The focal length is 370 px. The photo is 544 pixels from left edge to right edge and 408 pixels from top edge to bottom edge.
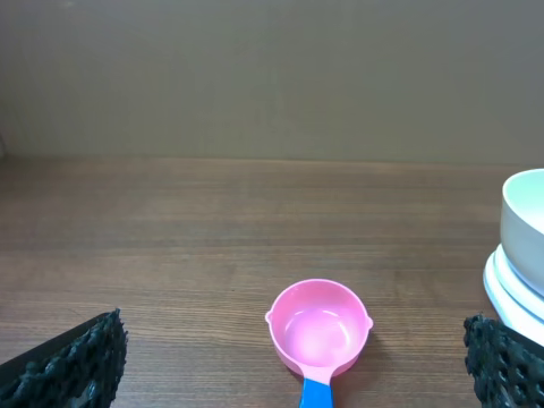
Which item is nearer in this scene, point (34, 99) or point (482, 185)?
point (482, 185)

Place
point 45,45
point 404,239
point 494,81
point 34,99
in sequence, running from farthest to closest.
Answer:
point 34,99 > point 45,45 > point 494,81 > point 404,239

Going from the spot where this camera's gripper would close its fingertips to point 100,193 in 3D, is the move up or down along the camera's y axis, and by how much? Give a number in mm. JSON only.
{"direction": "up", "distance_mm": 49}

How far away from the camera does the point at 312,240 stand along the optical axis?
41.7 cm

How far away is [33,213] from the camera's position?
48.8 cm

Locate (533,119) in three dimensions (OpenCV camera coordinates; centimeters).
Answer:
(41.4, -13.4, 54.5)

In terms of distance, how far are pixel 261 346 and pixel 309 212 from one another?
0.696 ft

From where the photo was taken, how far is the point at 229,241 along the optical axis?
1.378ft

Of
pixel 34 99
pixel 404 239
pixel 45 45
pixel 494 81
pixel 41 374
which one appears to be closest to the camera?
pixel 41 374

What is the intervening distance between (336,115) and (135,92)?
318mm

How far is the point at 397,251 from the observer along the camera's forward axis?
1.293 feet

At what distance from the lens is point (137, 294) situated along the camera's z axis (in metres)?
0.353

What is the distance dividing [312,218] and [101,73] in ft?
1.320

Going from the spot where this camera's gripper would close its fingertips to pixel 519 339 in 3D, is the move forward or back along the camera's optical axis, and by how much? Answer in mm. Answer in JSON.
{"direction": "back", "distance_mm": 19}

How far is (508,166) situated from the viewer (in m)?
0.580

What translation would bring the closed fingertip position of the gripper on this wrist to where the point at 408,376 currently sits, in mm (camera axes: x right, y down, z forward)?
(94, 95, 169)

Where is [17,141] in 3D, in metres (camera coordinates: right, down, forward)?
(-0.430, -0.107, 0.660)

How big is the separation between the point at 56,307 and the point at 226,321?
6.04 inches

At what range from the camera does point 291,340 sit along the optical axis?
28.9cm

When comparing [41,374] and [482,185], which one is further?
[482,185]

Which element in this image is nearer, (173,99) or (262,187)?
(262,187)

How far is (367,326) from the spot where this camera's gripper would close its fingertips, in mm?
185

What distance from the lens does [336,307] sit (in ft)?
0.996

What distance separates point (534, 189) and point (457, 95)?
266mm

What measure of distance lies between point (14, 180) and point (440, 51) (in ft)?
2.142

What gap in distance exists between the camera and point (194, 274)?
1.226ft

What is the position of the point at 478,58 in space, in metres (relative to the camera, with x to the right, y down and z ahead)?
(0.303, -0.214, 0.511)
